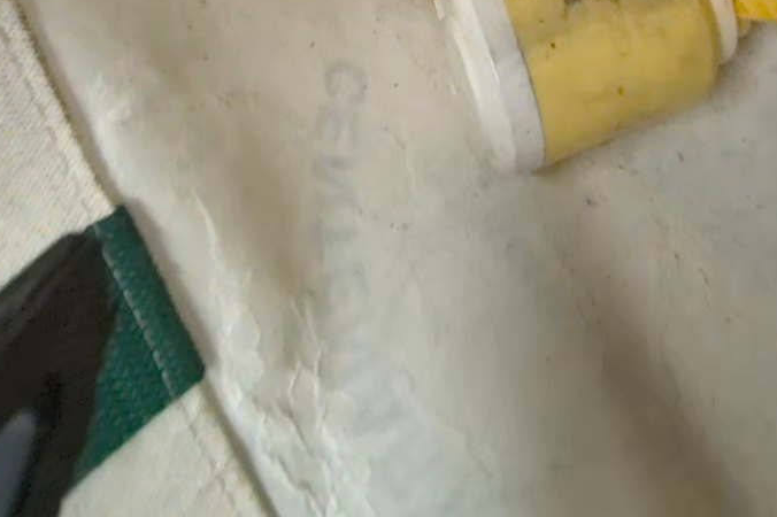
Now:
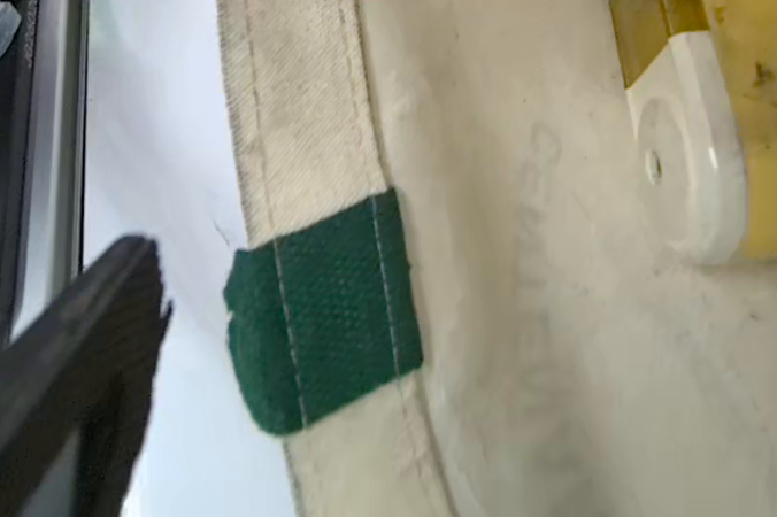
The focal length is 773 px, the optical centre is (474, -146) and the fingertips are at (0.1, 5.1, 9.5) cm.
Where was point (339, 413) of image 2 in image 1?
[107, 464]
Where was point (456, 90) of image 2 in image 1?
[209, 64]
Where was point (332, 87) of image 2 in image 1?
[12, 119]
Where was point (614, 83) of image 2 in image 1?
out of view
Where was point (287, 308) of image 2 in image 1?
[6, 375]
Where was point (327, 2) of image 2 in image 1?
out of view
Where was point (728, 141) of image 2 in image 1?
[507, 53]
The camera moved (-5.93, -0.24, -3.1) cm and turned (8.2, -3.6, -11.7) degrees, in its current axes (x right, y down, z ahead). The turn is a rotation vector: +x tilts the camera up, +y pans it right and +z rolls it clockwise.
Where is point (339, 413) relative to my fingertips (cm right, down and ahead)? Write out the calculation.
Match in image 1: (107, 464)
Lens distortion: small
Corrected for the turn = (107, 464) rotated by (-8.2, 3.6, 11.7) degrees = (-14, 544)
Disparity in x = -14 - 339 = -353 px
Pixels from centre = -14 - 474 = -488 px
Depth = (focal length * move right - pixels from centre * move ahead) / disparity = (773 * (-5.93) - (-488) * (-3.1)) / (-353) = (-4583.89 - 1512.8) / (-353) = -6096.69 / (-353) = 17.3 cm
Right of the camera ≈ -3.0 cm
Down from the camera ≈ 11.7 cm
Offset = (right, down, depth) - fingertips = (-3.0, 11.7, 17.3) - (0.1, 5.1, 9.5) = (-3.1, 6.6, 7.8) cm
Between the fingers? no
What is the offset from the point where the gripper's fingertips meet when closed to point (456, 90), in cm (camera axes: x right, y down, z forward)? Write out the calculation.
Match in image 1: (209, 64)
Lens distortion: small
Corrected for the turn = (209, 64) rotated by (-8.2, 3.6, 11.7) degrees = (202, 126)
Disparity in x = 202 - 456 = -254 px
Pixels from centre = 202 - 474 = -272 px
Depth = (focal length * move right - pixels from centre * move ahead) / disparity = (773 * (-5.93) - (-272) * (-3.1)) / (-254) = (-4583.89 - 843.2) / (-254) = -5427.09 / (-254) = 21.4 cm
Right of the camera ≈ -0.5 cm
Down from the camera ≈ 6.1 cm
Offset = (right, down, depth) - fingertips = (-0.5, 6.1, 21.4) - (0.1, 5.1, 9.5) = (-0.6, 1.0, 11.9) cm
Between the fingers? no
